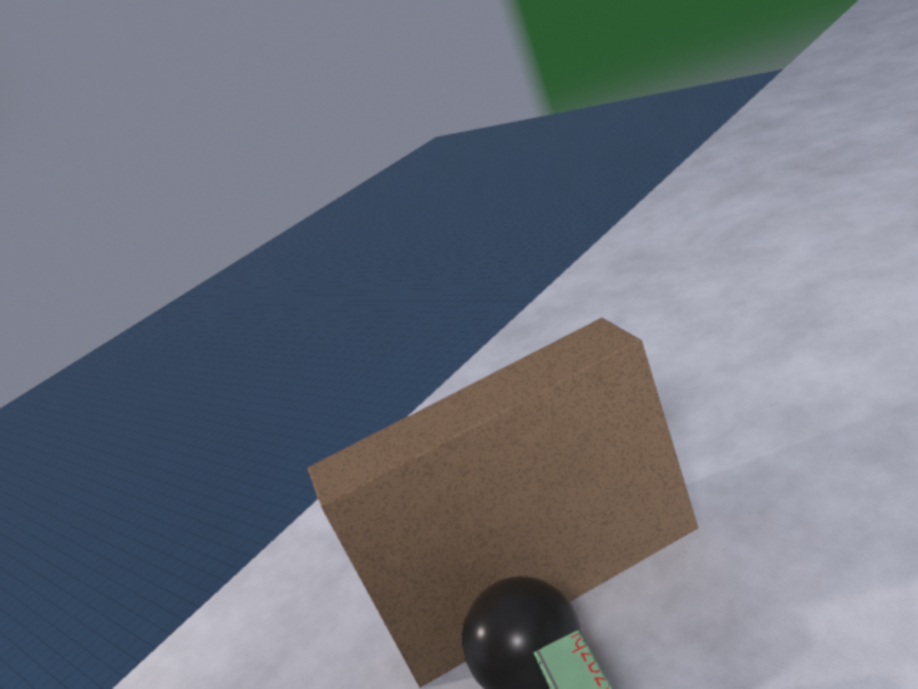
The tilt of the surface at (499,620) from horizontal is 25°.
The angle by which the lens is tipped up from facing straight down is 66°.
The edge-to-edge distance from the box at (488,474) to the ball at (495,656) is 6mm.
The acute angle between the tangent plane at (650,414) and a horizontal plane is 90°.
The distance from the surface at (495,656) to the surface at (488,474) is 81mm.
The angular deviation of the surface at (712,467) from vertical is 90°.
